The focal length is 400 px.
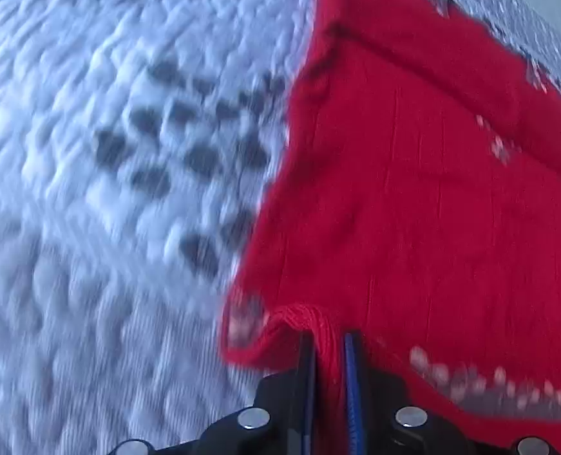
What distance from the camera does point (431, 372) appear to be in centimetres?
22.5

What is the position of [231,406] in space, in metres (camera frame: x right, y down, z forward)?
(-0.027, 0.091, 0.187)

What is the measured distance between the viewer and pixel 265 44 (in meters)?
0.28

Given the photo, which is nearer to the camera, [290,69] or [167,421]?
[167,421]

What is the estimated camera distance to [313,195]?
23.7 centimetres

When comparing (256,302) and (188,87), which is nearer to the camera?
(256,302)

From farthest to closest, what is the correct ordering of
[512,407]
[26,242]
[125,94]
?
[512,407] > [125,94] > [26,242]

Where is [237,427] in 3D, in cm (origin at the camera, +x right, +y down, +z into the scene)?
(-0.9, 4.0, 7.2)

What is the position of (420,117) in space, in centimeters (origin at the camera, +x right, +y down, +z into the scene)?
(11.3, -9.2, 30.4)

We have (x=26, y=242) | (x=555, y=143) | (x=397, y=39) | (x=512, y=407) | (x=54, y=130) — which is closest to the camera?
(x=26, y=242)

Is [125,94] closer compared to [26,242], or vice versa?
[26,242]

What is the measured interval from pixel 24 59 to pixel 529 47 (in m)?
0.63

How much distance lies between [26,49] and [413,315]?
299 mm

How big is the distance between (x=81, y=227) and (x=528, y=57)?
591mm

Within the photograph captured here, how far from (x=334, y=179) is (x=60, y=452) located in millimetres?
222

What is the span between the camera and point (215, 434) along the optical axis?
7.0 cm

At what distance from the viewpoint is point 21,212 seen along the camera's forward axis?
17.0 centimetres

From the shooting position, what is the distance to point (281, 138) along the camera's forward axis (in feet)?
0.83

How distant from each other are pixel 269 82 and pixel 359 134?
0.07 meters

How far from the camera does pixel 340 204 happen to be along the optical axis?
0.24m

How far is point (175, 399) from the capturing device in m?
0.18

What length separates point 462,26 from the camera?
1.323 feet

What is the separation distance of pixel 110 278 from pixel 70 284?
0.02m
